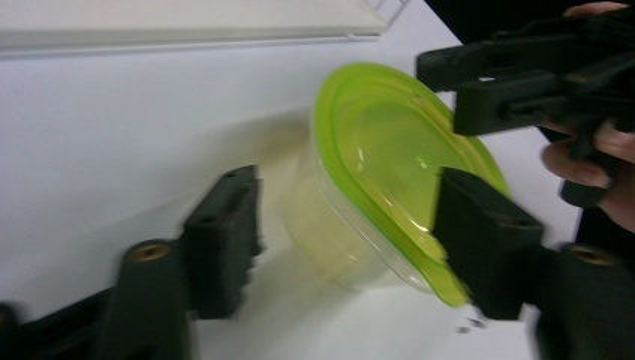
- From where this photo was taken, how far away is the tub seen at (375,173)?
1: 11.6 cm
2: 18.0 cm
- 1
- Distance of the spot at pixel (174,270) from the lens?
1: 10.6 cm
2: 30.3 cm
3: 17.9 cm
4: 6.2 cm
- 4
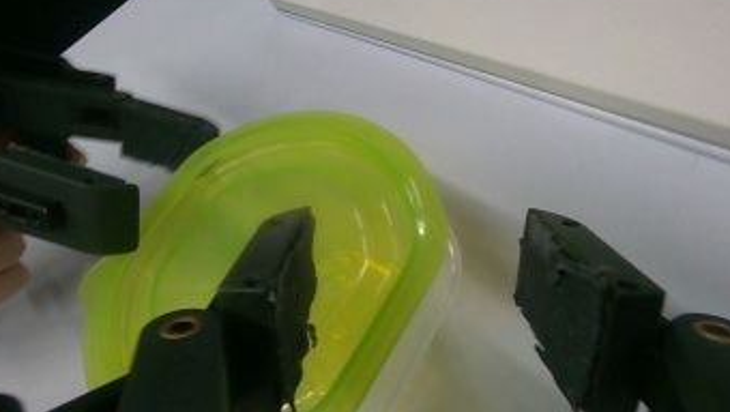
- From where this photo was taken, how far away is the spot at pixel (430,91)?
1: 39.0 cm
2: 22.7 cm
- 2
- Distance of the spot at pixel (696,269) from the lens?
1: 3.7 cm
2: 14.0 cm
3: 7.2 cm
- 2
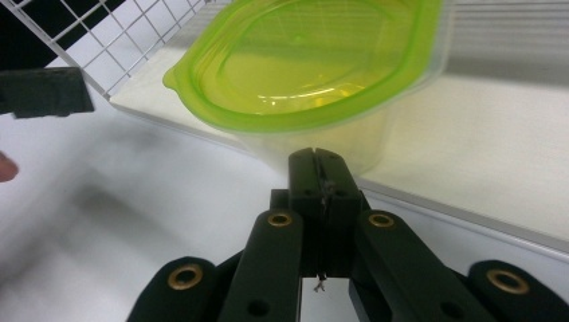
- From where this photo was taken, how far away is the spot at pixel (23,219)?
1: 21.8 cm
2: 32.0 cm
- 1
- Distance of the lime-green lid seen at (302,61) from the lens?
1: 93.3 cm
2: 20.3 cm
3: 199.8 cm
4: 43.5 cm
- 2
